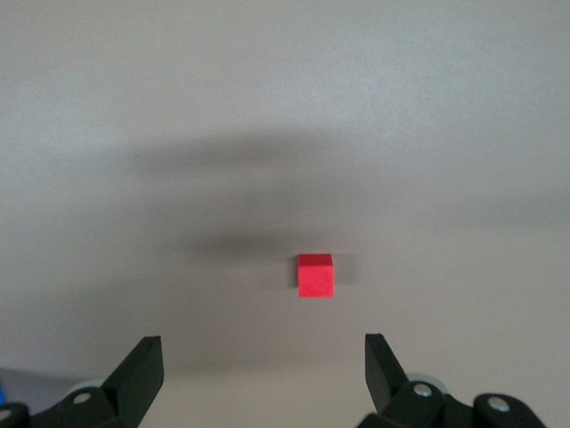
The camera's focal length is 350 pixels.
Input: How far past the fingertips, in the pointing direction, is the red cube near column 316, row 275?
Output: 0.178 meters
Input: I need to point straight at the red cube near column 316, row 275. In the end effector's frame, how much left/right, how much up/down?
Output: right: 0.042 meters and down: 0.021 meters
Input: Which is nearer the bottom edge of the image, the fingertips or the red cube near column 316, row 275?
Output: the fingertips
